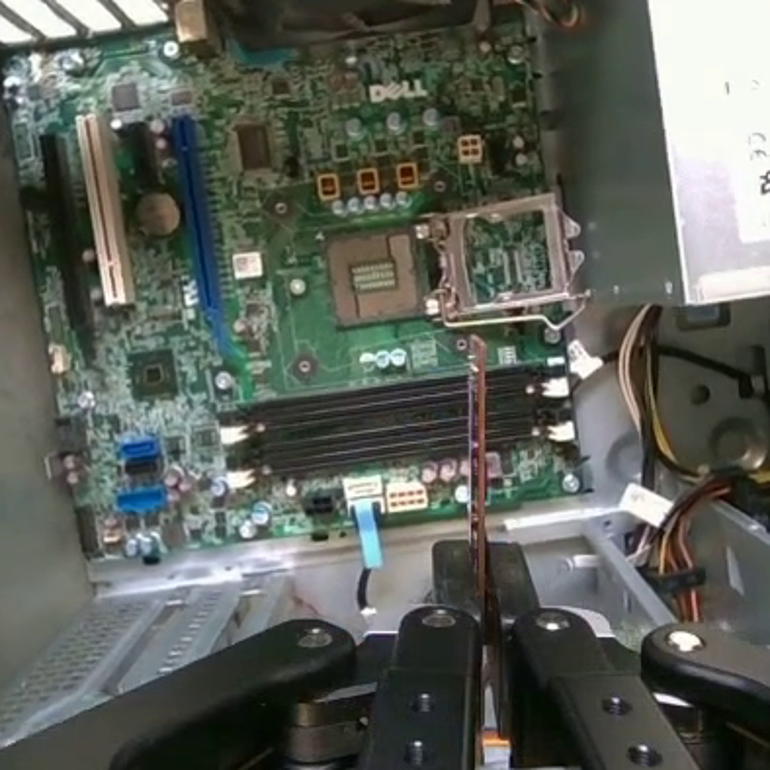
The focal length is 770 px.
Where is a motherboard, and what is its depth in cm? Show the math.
Pixel: (280, 239)
Endpoints: (44, 309), (566, 246)
Span in the image = sqrt((566 - 44)^2 + (309 - 246)^2) = 526 px
Real span: about 24.5 cm
Distance = focal length * real span / span in the image = 770 * 24.5 / 526 = 35.9 cm
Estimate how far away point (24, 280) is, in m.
0.360
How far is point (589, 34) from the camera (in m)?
0.287
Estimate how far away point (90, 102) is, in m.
0.357
